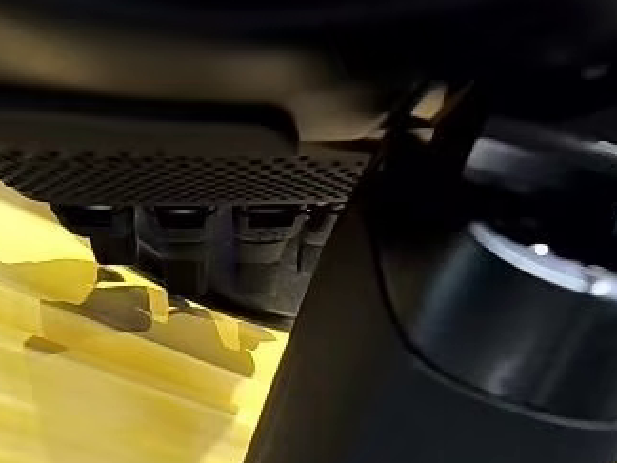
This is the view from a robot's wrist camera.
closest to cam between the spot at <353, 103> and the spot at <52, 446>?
spot at <353, 103>
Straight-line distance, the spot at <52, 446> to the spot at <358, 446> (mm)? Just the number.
65
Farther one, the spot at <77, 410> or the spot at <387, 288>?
spot at <77, 410>
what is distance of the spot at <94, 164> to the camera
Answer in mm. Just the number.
79
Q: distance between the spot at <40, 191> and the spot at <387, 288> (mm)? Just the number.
61
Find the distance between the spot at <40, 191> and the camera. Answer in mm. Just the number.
92
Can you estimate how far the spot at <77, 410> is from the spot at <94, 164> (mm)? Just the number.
48
